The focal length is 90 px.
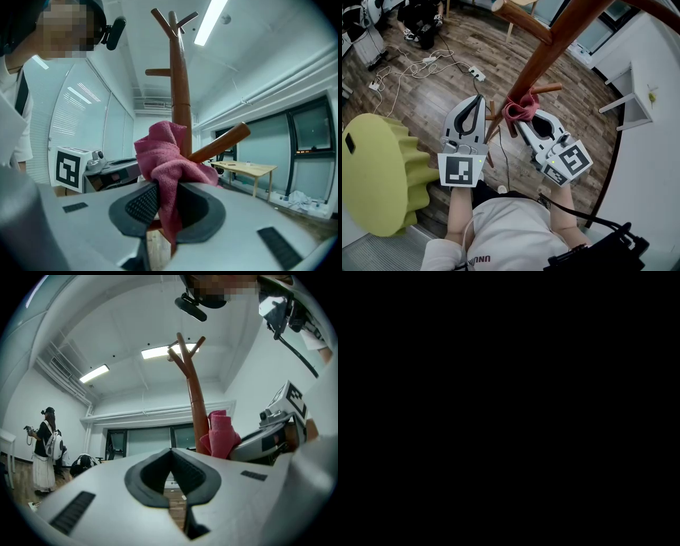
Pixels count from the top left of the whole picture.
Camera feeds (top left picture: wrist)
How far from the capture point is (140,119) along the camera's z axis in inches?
149.60

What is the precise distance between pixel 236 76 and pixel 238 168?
2.22 m

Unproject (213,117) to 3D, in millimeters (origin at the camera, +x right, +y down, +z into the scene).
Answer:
(1463, -607, 2638)

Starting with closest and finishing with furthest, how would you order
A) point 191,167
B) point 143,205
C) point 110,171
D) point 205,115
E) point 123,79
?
point 143,205
point 191,167
point 110,171
point 123,79
point 205,115

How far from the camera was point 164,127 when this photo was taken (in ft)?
0.37

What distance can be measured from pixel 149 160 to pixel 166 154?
0.94 inches

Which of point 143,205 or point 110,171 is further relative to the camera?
point 110,171

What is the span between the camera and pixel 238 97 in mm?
1730

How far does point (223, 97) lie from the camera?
2298 mm

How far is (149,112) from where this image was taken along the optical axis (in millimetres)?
3703

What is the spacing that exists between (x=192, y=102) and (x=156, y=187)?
4176 millimetres

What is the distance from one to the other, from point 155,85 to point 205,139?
3027mm

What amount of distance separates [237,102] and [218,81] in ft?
4.13

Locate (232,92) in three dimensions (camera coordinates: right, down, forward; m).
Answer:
(1.711, -1.171, 1.907)

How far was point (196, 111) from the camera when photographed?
166.50 inches

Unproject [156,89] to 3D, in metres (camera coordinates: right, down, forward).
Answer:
(-0.445, -1.707, 3.007)

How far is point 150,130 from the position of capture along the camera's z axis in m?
0.12

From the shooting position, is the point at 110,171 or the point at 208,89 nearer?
the point at 110,171

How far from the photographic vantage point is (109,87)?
5.444 ft

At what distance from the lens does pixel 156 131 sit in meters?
0.11

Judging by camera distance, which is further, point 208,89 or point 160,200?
point 208,89

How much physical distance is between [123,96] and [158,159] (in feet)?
9.81

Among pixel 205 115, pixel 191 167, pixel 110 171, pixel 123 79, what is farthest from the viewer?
pixel 205 115
